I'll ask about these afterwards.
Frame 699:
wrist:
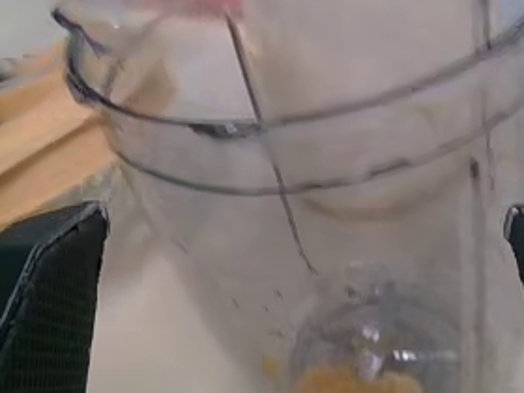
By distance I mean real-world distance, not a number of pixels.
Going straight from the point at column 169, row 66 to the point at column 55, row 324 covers 17 centimeters.
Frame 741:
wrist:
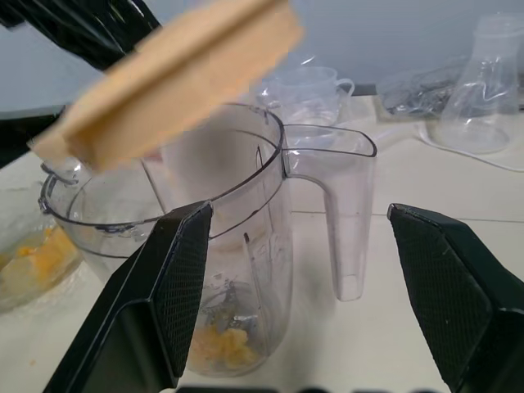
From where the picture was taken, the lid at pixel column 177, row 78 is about 10 centimeters away.
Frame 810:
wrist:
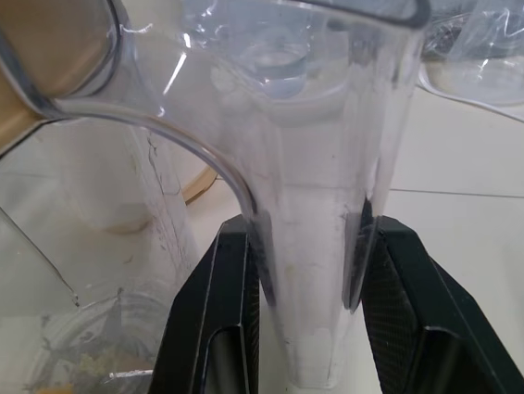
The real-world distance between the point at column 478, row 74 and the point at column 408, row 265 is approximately 40 centimeters.
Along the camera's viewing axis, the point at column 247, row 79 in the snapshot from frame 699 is 26 centimeters out.
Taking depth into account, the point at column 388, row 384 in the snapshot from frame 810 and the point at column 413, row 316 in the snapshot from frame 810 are 2 centimeters apart.
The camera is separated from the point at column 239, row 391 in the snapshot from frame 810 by 6 centimeters.
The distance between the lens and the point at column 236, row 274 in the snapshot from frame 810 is 7 centimeters.
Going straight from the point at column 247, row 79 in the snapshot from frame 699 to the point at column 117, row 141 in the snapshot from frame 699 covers 10 centimeters.
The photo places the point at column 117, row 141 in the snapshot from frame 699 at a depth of 17 centimeters.
